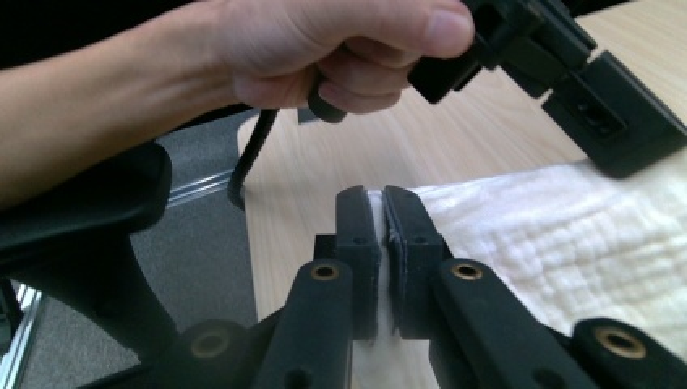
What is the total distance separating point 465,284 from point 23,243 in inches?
10.57

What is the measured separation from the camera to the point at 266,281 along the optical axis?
0.240m

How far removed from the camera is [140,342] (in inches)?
15.76

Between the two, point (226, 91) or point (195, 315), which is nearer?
point (226, 91)

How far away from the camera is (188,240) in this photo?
113.1cm

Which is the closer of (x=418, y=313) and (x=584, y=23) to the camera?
(x=418, y=313)

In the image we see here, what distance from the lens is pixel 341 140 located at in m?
0.320

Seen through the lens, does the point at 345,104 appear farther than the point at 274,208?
No

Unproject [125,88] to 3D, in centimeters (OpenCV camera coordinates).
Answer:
(-11.8, -5.7, 19.0)

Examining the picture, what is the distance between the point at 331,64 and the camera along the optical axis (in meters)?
0.165

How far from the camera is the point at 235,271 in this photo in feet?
3.364

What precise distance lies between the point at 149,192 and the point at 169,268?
0.943 metres

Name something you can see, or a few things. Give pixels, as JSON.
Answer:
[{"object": "towel", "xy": [567, 235]}]

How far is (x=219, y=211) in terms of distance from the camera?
1.190 meters

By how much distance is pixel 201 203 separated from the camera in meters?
1.232

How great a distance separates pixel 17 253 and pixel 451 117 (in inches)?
13.14

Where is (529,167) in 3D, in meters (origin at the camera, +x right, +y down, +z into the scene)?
(0.140, -0.020, 0.265)

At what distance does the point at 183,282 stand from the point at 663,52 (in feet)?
3.650
